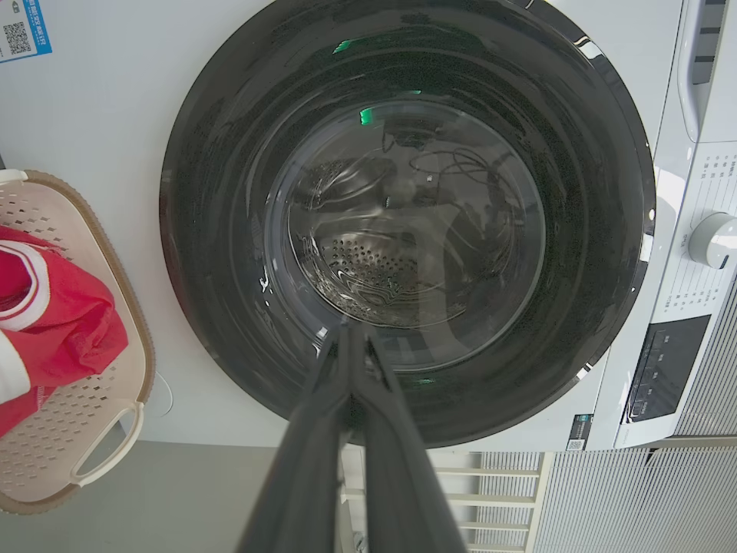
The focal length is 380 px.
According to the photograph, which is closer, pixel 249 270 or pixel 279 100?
pixel 279 100

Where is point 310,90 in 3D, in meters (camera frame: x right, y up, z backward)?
(-0.047, 0.153, -0.300)

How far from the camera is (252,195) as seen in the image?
34.7cm

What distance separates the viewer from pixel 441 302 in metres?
0.405

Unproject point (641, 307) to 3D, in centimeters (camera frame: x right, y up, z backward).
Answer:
(27.6, -3.2, -37.7)

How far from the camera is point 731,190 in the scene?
0.323 m

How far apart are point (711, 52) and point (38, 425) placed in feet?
2.311

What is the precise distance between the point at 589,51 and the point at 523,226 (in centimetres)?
14.8

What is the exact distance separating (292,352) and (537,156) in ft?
1.013

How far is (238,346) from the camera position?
1.304ft

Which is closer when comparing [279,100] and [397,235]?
[279,100]

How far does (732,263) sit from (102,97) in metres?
0.611

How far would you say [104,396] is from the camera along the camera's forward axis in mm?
418

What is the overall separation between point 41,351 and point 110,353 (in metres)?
0.065

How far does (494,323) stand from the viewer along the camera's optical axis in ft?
1.287

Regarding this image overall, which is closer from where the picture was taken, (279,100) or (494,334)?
(279,100)

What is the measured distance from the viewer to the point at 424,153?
34.5 centimetres

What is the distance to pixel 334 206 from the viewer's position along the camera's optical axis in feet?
1.238

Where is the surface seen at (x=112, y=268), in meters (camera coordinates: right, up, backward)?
(-0.275, 0.008, -0.392)

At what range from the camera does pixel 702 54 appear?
276mm

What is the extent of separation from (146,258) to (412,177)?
29.9cm
